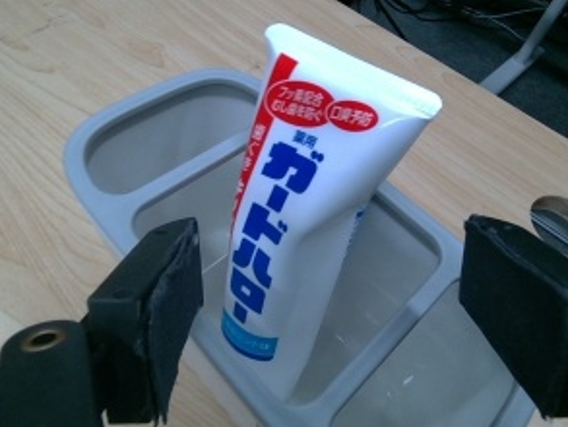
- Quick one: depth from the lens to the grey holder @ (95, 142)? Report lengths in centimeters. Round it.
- Approximately 14 centimeters.
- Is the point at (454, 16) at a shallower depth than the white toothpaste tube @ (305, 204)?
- no
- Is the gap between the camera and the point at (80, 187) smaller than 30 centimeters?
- yes
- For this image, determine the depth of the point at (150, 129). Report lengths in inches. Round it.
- 6 inches.
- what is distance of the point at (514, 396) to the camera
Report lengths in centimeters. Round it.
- Its depth is about 9 centimeters.
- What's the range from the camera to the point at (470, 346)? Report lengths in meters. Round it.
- That's 0.11 meters.
